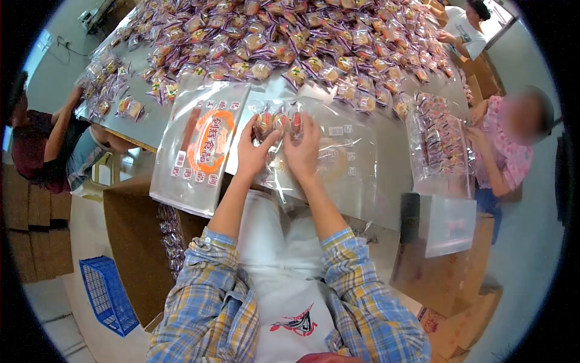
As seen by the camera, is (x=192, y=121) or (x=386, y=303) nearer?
(x=386, y=303)

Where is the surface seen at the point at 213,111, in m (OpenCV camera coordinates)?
(-0.215, -0.200, 0.493)

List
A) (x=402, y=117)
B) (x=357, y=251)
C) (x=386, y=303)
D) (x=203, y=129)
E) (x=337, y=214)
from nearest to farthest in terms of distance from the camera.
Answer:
(x=386, y=303), (x=357, y=251), (x=337, y=214), (x=203, y=129), (x=402, y=117)

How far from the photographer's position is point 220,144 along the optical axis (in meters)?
0.474

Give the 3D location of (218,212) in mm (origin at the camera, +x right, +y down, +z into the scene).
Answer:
(-137, 66, 355)

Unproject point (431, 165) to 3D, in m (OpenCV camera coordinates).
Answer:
(0.530, -0.053, 0.526)

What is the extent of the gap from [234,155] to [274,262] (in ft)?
1.037

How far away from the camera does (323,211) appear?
40.0 cm

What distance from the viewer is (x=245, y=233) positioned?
0.524m

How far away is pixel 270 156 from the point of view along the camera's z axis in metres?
0.478

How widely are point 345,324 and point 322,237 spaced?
0.683 ft

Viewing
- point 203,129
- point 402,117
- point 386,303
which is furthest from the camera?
point 402,117

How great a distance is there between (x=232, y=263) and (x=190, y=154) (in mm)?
317

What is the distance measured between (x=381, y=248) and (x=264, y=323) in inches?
51.70

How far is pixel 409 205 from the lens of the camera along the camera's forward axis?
50.1cm

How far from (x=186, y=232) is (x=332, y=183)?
2.535 ft

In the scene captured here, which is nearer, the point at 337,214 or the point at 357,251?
the point at 357,251

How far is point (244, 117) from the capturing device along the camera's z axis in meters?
0.498

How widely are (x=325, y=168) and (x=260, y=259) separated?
0.311 meters

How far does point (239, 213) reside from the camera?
378 millimetres

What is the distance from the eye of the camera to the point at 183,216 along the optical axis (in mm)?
848

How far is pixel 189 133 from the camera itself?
475mm
